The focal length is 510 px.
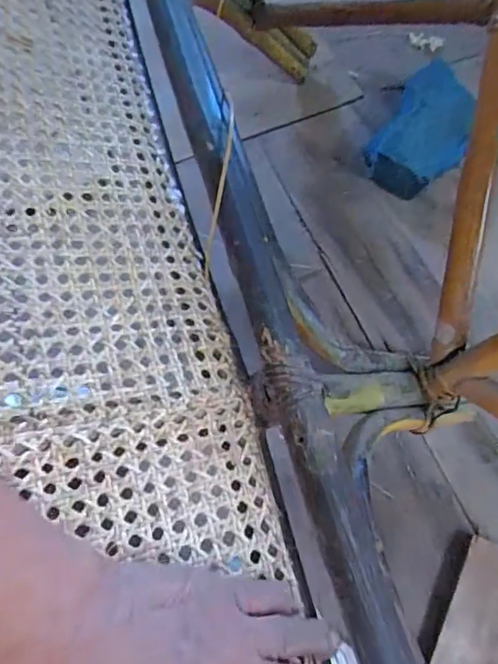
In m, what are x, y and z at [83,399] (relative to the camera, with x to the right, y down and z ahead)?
(-0.094, 0.038, 0.293)

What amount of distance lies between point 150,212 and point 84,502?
20.4 centimetres

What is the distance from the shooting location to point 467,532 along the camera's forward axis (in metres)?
0.56

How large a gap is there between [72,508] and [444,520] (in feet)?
1.46

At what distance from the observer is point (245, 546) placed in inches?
11.55

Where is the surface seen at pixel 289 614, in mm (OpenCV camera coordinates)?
(21, 149, 270)

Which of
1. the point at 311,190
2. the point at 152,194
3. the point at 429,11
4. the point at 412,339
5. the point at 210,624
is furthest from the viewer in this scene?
the point at 311,190

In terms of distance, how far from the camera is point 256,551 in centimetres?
29.4

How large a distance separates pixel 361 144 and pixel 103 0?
41.0cm

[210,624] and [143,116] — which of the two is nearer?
[210,624]

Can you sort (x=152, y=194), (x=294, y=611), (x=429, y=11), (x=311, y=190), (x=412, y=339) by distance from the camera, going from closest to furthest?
(x=294, y=611), (x=152, y=194), (x=429, y=11), (x=412, y=339), (x=311, y=190)

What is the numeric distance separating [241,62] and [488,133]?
0.44m

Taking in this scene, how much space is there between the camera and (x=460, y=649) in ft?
1.68

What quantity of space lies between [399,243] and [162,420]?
0.48 metres

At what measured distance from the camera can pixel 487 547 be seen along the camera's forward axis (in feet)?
1.81

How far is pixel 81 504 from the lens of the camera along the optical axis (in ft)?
0.88

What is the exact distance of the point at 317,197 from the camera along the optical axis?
73.6cm

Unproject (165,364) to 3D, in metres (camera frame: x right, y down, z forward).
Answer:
(-0.053, 0.021, 0.323)

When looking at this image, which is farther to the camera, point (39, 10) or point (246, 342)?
point (39, 10)

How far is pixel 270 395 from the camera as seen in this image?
0.34 metres

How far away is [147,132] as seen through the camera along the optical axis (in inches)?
15.93

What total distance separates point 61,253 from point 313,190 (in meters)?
0.49

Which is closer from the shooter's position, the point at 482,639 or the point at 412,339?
the point at 482,639
